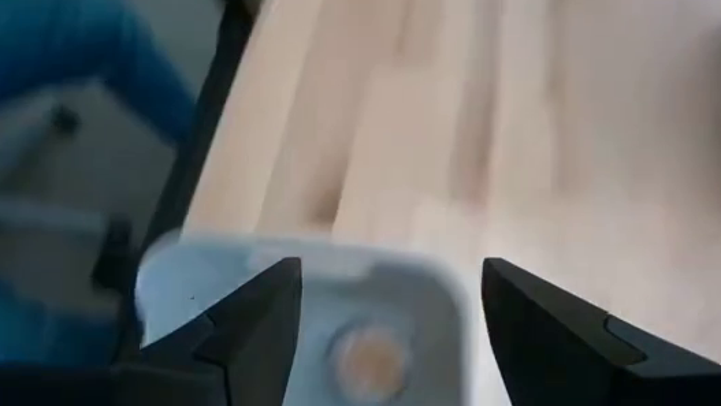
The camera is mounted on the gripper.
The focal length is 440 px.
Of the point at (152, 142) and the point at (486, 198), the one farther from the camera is the point at (152, 142).
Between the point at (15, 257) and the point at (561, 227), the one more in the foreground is the point at (561, 227).
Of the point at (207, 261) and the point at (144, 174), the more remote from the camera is the point at (144, 174).
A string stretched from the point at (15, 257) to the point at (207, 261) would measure 109.1 cm.
